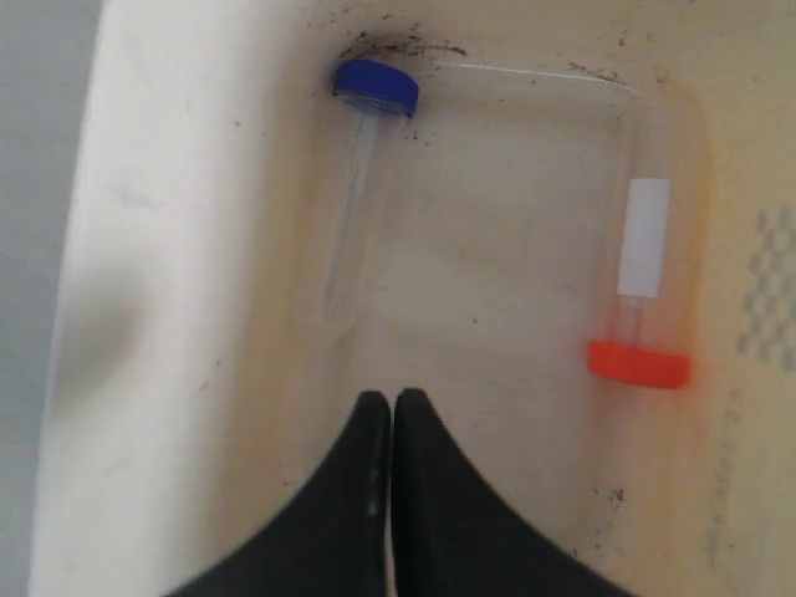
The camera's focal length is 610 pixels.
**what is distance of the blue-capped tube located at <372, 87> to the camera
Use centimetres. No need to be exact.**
about 23 cm

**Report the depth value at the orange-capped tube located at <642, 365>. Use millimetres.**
about 225 mm

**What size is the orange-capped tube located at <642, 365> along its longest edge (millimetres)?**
about 106 mm

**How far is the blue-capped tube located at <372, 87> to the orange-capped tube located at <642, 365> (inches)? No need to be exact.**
about 6 in

